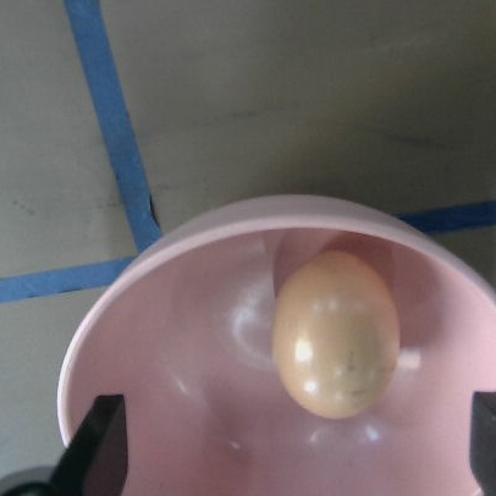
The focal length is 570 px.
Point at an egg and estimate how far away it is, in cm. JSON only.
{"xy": [336, 325], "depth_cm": 17.8}
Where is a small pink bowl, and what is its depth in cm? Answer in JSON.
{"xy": [176, 337], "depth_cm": 19.9}
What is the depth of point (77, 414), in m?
0.165
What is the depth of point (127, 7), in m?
0.169
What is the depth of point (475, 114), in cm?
18.4
